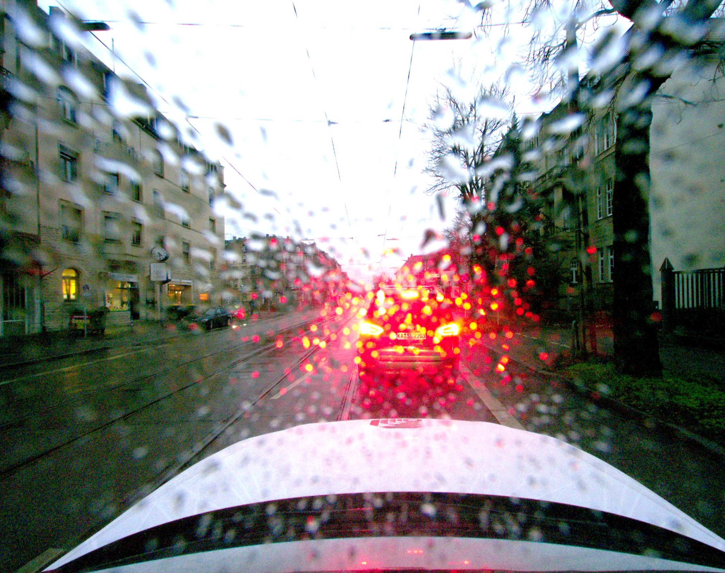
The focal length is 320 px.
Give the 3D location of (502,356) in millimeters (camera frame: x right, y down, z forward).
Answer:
(3863, 1888, 8301)

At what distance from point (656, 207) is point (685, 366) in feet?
48.9

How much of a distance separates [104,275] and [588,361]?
2631 centimetres

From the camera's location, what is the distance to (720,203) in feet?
51.3

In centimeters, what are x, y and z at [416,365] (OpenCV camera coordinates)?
(91, 127, 507)

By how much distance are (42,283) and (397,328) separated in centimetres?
2188

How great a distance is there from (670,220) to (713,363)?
48.2 feet

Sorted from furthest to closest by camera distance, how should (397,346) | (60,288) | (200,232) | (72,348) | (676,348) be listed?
(200,232), (60,288), (72,348), (676,348), (397,346)

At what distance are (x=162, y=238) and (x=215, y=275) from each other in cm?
902

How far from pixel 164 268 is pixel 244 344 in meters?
12.6

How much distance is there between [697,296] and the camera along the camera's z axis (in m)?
7.71

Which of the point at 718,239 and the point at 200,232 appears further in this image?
the point at 200,232

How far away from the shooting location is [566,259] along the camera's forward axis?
801 inches

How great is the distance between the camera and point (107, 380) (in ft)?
23.1

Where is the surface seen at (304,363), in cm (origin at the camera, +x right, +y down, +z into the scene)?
(-136, 186, 793)

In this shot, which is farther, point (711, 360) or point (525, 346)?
point (525, 346)

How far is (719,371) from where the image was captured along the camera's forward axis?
514cm

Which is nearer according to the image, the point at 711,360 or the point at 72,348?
the point at 711,360

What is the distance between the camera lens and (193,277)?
108ft

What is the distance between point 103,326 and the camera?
17.9 m

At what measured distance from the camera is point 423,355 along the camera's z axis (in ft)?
16.7

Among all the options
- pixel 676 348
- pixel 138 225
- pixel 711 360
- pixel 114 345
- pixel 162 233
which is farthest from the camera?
pixel 162 233

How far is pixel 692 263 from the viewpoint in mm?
15610
